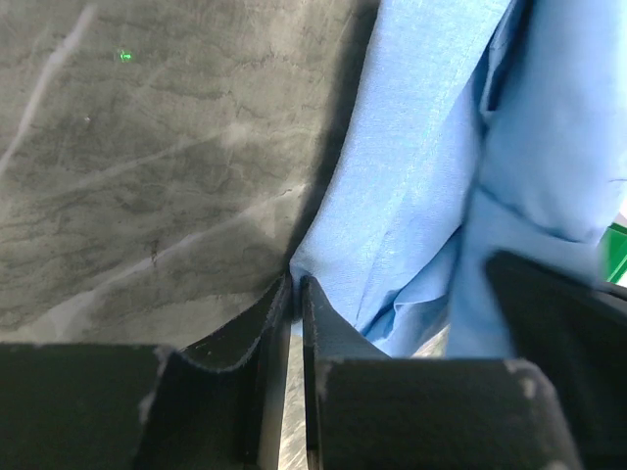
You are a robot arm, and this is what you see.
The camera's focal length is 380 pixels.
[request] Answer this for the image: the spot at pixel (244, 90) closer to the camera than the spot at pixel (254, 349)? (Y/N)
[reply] N.
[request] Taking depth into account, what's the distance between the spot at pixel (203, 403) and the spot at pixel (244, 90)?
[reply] ~8.1 cm.
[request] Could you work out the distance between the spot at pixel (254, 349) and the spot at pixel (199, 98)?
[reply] ~6.0 cm.
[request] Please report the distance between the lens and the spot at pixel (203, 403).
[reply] ~4.0 cm.
